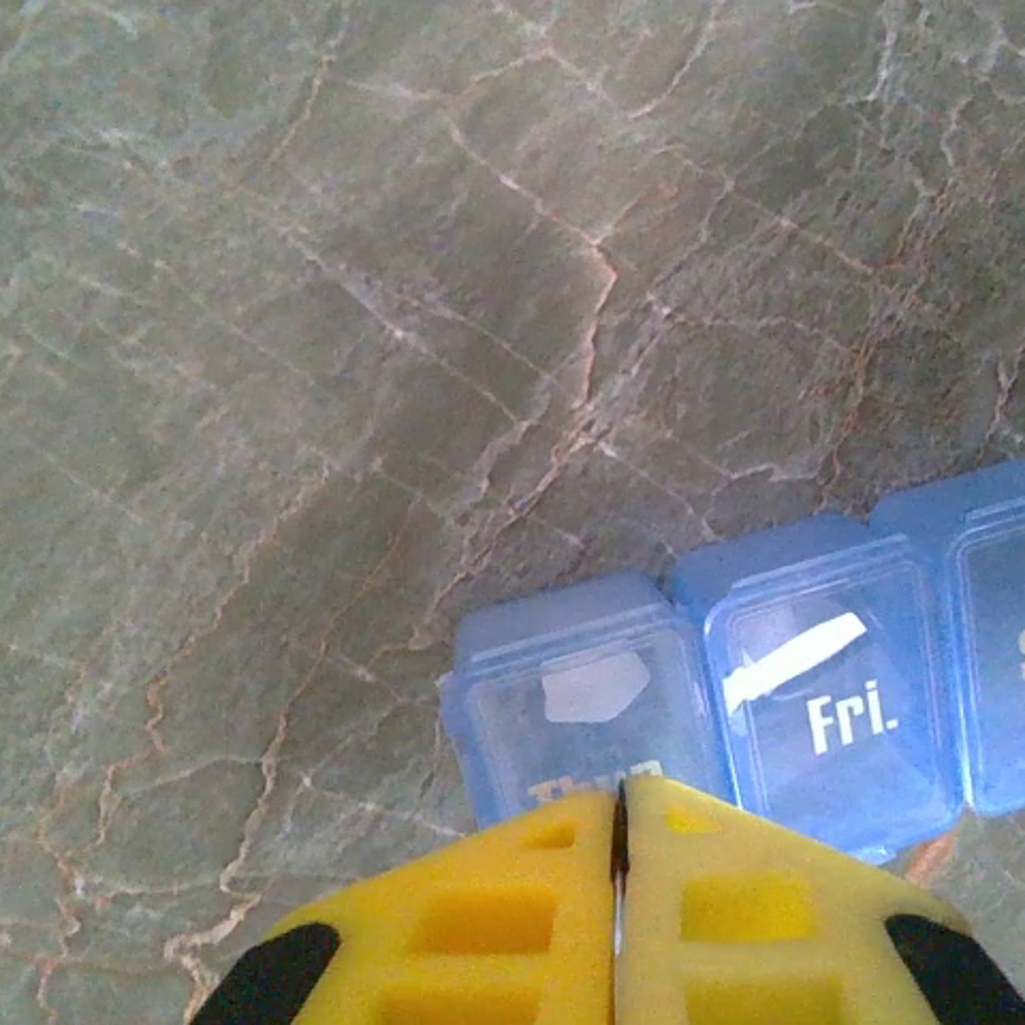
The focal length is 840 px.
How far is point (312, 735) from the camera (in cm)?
10.8
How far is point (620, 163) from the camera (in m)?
0.10
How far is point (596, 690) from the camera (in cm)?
9.7
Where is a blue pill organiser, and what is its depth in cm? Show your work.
Pixel: (812, 609)
Endpoints: (782, 529), (888, 858)
Span in the image = sqrt((888 - 782)^2 + (858 - 529)^2) = 346 px
True span: about 4.4 cm
Distance = focal length * true span / span in the image = 840 * 4.4 / 346 = 10.7 cm
